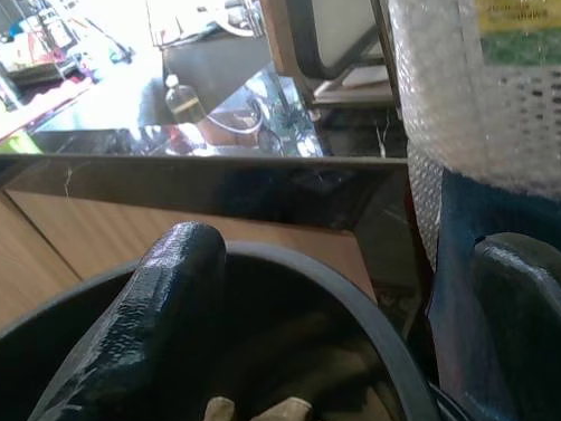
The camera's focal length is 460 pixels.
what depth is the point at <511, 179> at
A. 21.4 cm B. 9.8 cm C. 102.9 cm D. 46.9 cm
A. 21.4 cm
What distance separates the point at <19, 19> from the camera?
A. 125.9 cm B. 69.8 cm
A. 125.9 cm
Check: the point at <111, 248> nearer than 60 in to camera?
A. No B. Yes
B. Yes
